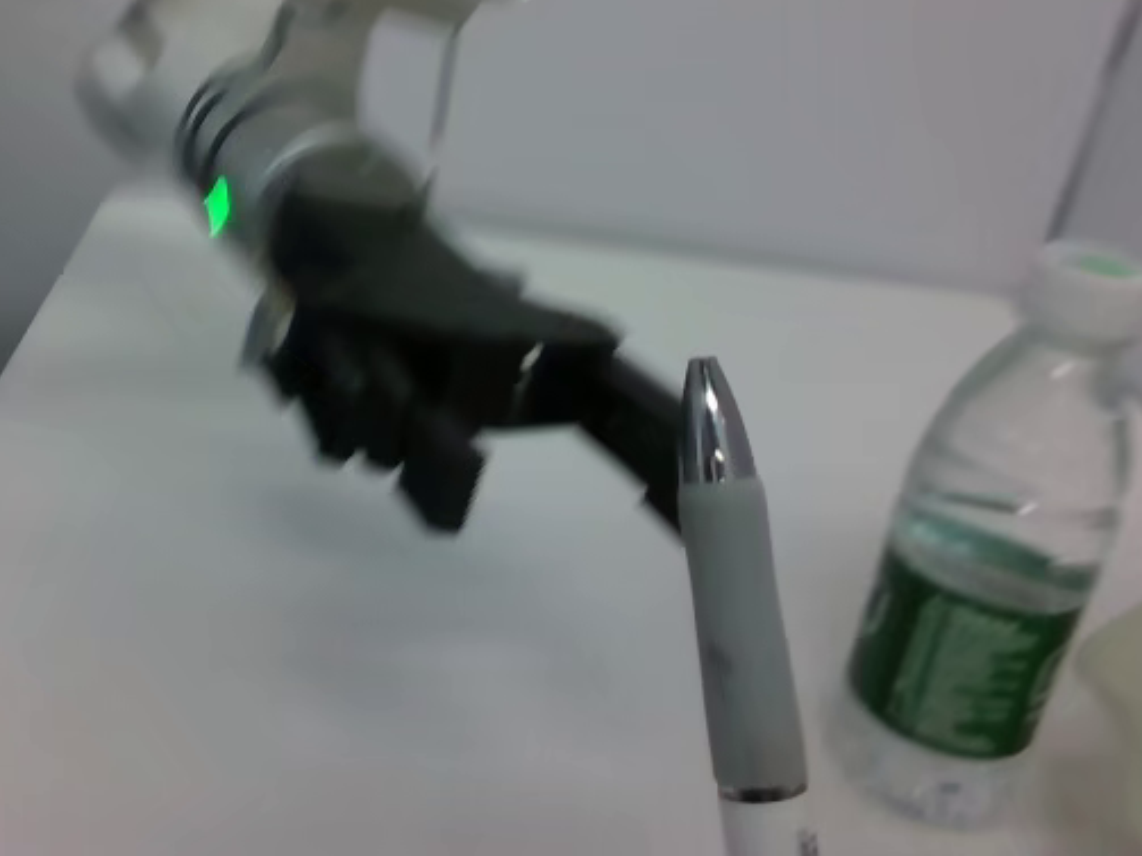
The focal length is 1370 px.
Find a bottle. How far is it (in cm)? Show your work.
Position in the image: (995, 655)
Edges: (892, 809), (1111, 248)
Size in the image = √((1111 − 892)² + (809 − 248)²) = 602 px
Physical size ≈ 18.6 cm
Depth = focal length × physical size ÷ size in the image = 1370 × 18.6 ÷ 602 = 42.3 cm
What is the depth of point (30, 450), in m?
0.556
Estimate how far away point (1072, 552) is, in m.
0.389
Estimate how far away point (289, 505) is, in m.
0.546
